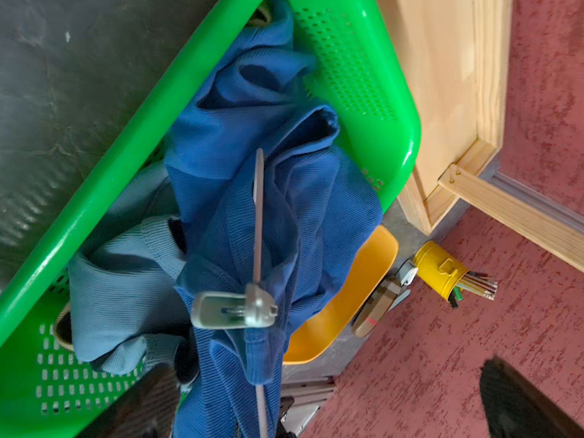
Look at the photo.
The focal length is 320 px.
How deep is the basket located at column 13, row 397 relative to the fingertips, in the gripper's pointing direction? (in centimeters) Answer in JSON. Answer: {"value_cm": 7.2}
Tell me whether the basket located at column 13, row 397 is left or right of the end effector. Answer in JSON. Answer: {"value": "left"}
